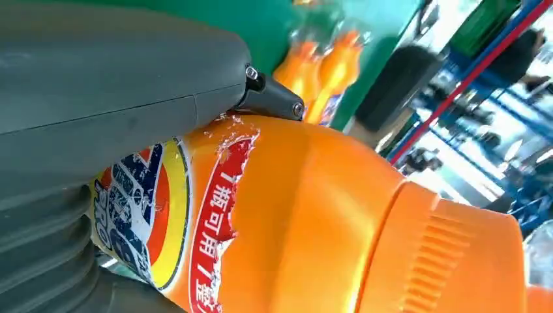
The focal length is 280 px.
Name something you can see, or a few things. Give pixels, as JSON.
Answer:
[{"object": "bottle", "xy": [300, 215]}]

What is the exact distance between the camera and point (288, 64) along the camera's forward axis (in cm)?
40.9
